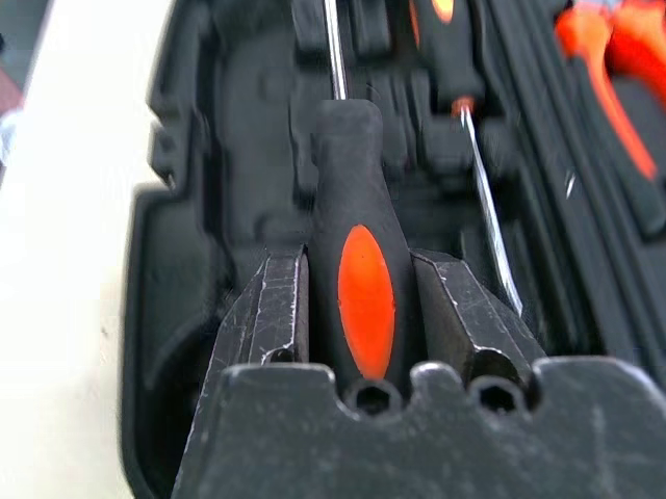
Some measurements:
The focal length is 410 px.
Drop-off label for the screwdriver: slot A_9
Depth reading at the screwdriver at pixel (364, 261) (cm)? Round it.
about 8 centimeters
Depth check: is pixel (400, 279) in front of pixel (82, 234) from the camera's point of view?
yep
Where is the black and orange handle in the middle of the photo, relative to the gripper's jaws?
The handle is between the gripper's two jaws.
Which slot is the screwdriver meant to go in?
The screwdriver is meant to go in slot A_9.
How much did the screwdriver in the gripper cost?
I can't tell what the screwdriver cost from the photo.
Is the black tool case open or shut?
Open
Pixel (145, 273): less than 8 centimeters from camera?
nope
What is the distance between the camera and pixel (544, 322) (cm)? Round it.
about 12 centimeters
